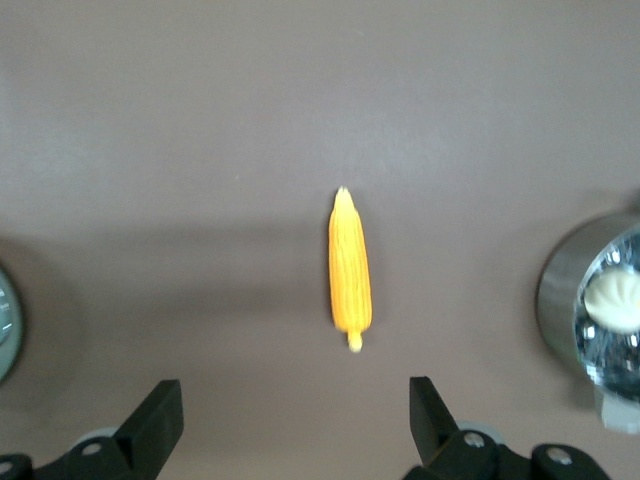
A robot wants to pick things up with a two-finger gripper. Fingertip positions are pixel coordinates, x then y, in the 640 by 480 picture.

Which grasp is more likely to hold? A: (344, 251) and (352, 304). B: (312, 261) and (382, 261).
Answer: B

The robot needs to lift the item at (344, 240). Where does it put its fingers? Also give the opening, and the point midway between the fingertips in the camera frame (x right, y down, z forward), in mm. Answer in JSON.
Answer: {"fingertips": [[321, 273], [375, 269]], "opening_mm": 70, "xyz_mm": [33, 38, 502]}

